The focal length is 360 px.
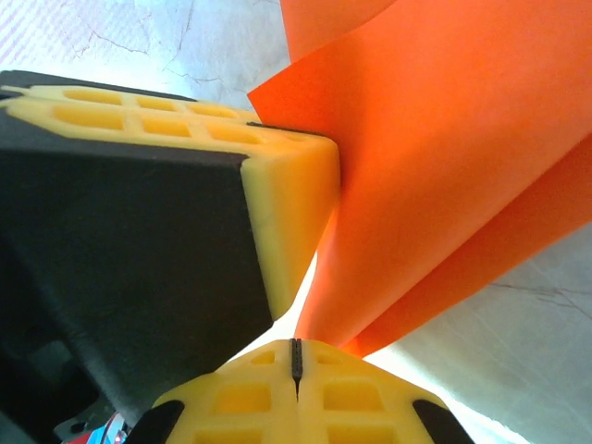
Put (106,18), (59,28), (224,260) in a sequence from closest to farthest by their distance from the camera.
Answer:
(224,260) → (106,18) → (59,28)

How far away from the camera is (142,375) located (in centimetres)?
6.4

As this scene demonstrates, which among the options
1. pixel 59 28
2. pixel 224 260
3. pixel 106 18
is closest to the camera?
pixel 224 260

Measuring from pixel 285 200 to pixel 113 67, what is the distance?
6.38 inches

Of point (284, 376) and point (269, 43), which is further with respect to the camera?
point (269, 43)

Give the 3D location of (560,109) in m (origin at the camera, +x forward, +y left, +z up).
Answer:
(0.053, -0.040, 0.017)

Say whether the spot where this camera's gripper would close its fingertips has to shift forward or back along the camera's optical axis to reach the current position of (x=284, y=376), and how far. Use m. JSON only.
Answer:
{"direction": "back", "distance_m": 0.023}

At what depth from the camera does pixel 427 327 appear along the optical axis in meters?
0.087

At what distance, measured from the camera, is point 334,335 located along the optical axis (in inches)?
3.93

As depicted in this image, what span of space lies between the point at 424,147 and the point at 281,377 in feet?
0.170

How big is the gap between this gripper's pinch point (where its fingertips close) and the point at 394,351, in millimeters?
26

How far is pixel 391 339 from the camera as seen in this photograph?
92 mm

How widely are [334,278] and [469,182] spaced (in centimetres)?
4.1

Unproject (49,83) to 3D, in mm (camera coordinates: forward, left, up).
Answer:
(72, 49, 28)

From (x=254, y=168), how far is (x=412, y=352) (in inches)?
2.66

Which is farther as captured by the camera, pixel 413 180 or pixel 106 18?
pixel 106 18

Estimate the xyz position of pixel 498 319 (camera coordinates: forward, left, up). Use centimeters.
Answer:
(7.4, -4.2, -2.0)

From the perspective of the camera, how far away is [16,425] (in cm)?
6.3

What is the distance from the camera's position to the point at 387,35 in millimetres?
69

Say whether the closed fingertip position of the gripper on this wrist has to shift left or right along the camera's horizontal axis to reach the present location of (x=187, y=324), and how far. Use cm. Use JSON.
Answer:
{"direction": "left", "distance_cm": 1.9}

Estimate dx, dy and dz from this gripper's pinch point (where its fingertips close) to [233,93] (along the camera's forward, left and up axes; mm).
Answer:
(22, 20, 76)

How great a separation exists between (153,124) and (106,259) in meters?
0.025

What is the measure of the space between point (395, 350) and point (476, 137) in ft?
0.196

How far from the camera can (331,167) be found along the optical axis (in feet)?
0.258

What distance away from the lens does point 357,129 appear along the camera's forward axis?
0.078 meters

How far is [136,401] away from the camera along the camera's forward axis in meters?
0.067
